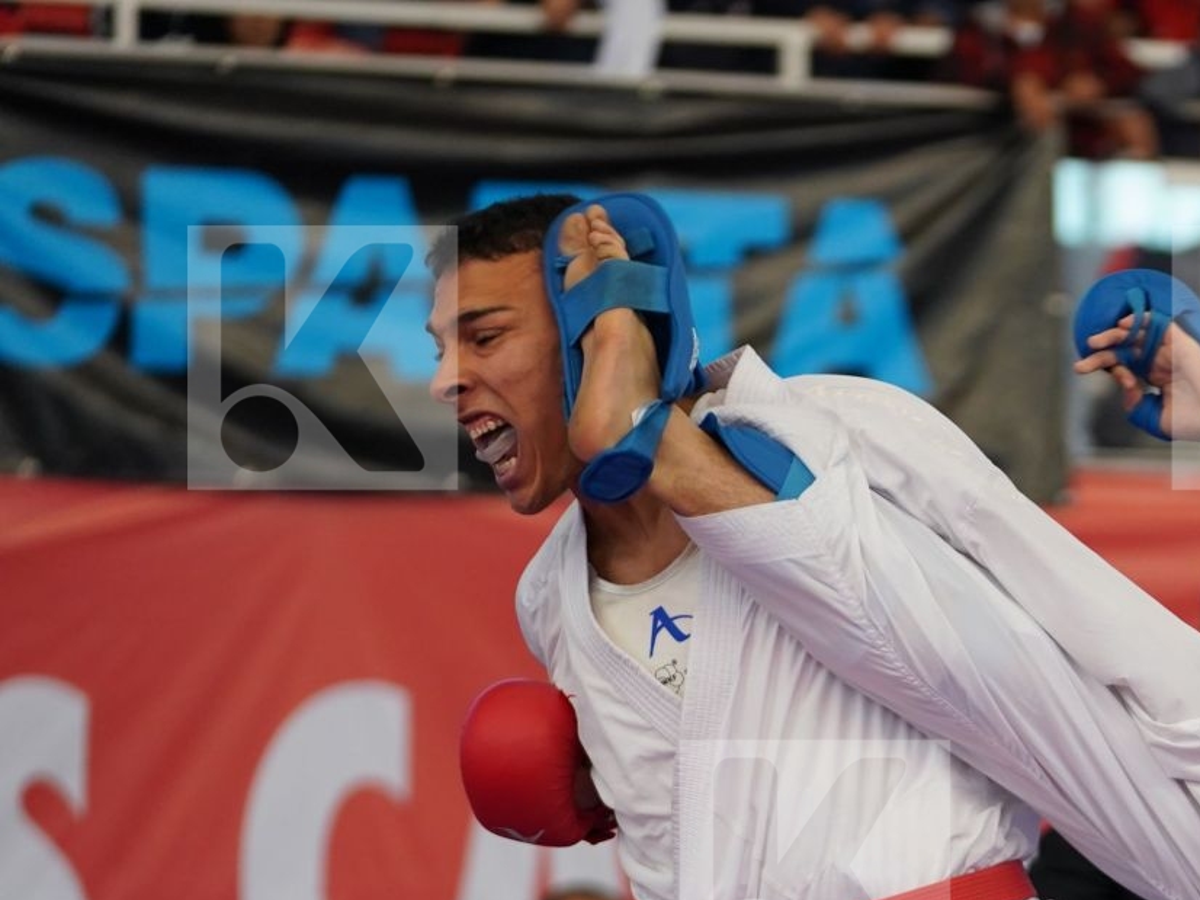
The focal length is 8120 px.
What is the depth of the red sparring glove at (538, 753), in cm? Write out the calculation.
Opposite edges: (539, 680), (539, 846)
Physical size ≈ 14.2 cm
Apparent size = 846 - 680 = 166 px
Distance = focal length * physical size / apparent size = 8120 * 14.2 / 166 = 694.6 cm
